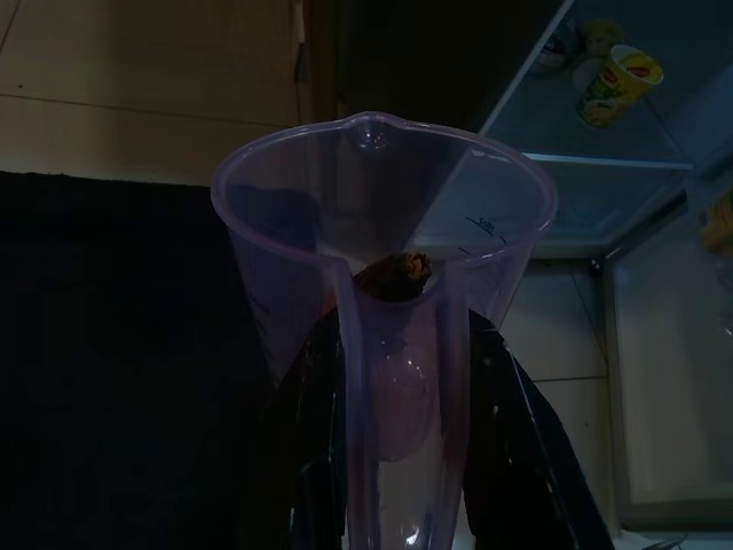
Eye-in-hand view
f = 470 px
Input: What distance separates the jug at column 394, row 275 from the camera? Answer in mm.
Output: 96 mm
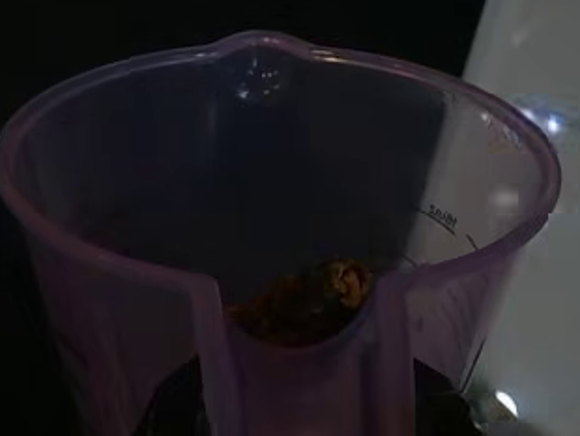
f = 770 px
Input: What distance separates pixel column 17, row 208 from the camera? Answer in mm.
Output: 106 mm
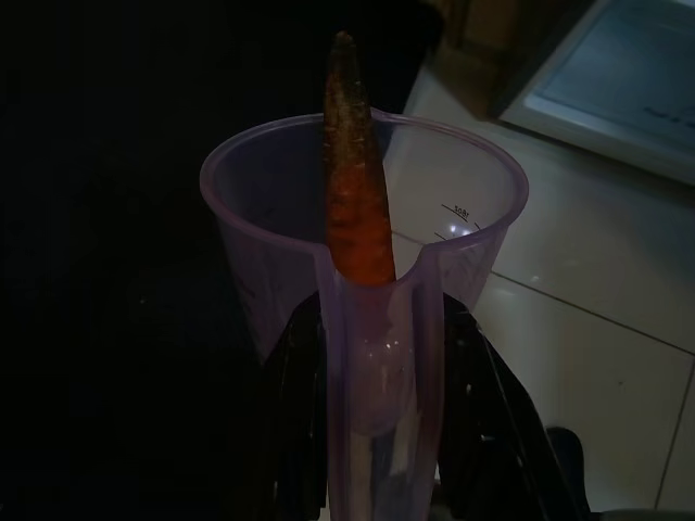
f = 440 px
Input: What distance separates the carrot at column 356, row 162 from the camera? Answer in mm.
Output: 114 mm
